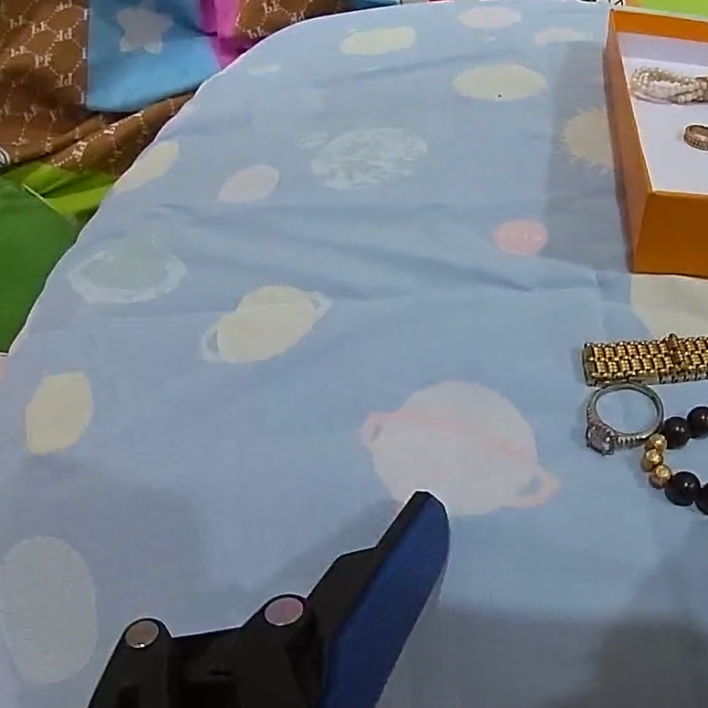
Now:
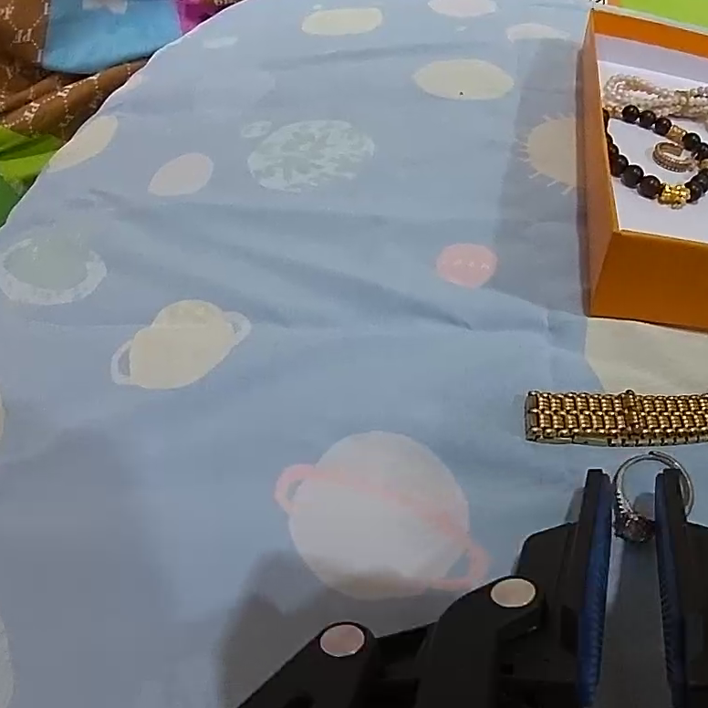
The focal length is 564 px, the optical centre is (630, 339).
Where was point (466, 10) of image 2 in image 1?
[494, 22]
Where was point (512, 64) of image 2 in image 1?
[543, 66]
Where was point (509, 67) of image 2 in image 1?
[541, 69]
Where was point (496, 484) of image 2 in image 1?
[560, 413]
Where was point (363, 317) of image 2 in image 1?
[432, 287]
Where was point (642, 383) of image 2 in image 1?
[684, 327]
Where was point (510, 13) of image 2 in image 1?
[535, 21]
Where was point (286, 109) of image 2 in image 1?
[340, 122]
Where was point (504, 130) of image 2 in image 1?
[543, 124]
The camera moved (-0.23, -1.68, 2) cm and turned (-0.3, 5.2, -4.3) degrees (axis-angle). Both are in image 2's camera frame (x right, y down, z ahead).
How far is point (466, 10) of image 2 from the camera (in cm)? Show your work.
Match in image 1: (494, 22)
Lens distortion: too large to triangulate
Estimated depth ≈ 31.1 cm
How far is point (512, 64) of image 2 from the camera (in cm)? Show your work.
Match in image 1: (543, 66)
Lens distortion: too large to triangulate
Estimated depth ≈ 26.8 cm
